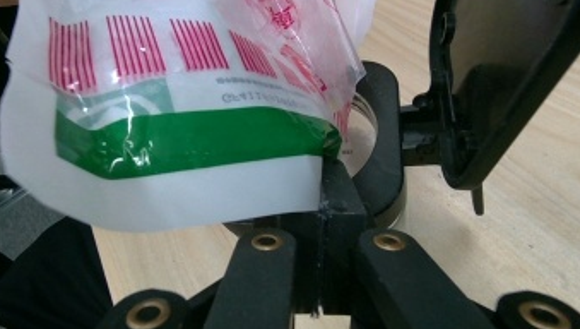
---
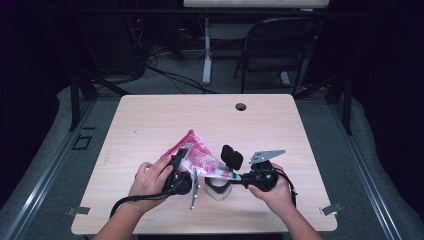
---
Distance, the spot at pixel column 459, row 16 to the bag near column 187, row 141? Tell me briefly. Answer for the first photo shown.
Best guess: 3.6 inches.

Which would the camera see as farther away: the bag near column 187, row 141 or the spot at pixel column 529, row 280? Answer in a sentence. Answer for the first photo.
The farther one is the spot at pixel column 529, row 280.

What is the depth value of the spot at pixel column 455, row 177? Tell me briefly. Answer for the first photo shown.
3.9 inches.

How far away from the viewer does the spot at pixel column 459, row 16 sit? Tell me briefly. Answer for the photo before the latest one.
Roughly 4.5 inches.

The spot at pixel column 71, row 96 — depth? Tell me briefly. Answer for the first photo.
About 2.9 inches.

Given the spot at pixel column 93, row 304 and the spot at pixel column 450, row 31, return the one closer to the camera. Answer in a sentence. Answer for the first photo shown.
I'd say the spot at pixel column 450, row 31.

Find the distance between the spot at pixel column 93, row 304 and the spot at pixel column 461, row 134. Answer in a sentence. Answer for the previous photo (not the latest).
It comes to 13.0 inches.

